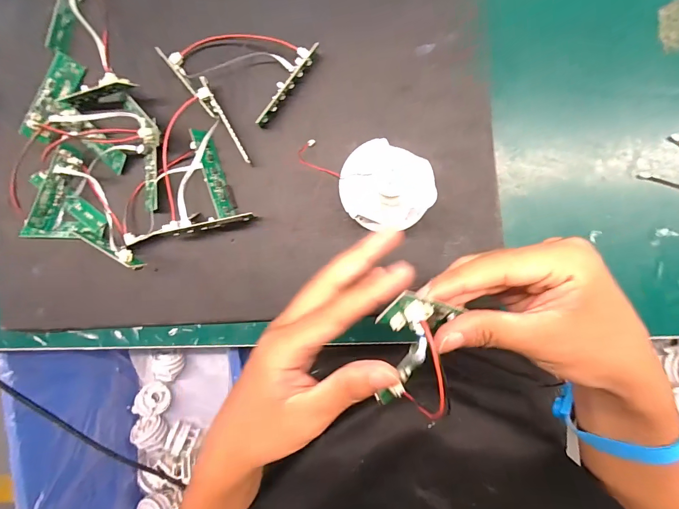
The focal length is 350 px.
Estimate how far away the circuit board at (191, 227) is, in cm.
31.6
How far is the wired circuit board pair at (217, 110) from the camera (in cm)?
30.7
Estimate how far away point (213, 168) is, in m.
0.31
